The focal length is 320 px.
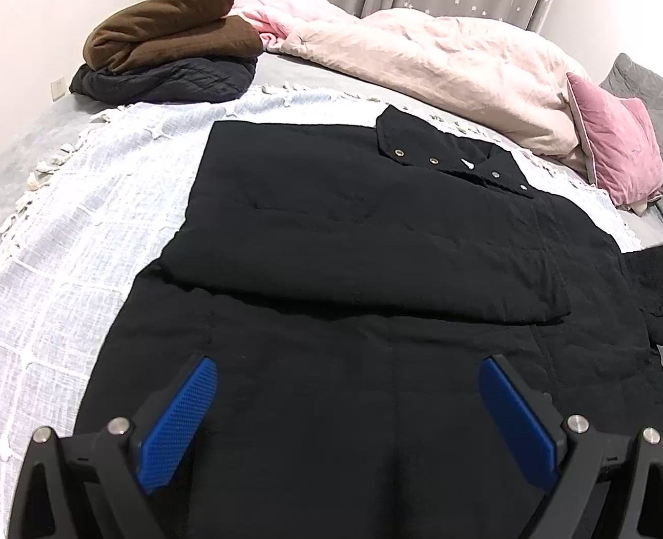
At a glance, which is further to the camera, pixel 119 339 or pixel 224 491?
pixel 119 339

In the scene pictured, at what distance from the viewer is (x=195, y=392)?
9.7 cm

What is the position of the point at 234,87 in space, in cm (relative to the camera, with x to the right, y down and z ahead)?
(-15.0, -27.6, 41.1)

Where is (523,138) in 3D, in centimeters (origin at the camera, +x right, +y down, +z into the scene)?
(47.2, -33.1, 63.7)

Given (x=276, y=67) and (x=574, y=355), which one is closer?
(x=574, y=355)

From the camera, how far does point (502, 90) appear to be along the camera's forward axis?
1.987 feet

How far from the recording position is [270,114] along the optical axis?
1.305 feet

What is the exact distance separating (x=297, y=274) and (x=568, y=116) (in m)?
0.933

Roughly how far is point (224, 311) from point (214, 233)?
0.055 m

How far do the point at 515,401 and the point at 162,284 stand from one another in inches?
7.61

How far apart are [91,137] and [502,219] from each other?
49.2 cm

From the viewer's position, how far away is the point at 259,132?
0.997ft

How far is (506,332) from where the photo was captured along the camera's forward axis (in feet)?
0.709

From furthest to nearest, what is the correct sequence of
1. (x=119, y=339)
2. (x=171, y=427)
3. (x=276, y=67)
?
(x=276, y=67) > (x=119, y=339) > (x=171, y=427)

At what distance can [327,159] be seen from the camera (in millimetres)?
294

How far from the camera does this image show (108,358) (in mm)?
140

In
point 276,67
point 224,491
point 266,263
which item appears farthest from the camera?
point 276,67

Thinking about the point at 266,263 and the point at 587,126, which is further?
the point at 587,126

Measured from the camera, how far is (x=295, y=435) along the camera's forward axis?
14.3 cm

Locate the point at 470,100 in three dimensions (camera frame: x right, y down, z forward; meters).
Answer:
(0.315, -0.394, 0.609)

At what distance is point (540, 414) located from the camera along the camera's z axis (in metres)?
0.069

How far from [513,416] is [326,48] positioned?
0.787 m

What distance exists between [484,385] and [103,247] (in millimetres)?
261
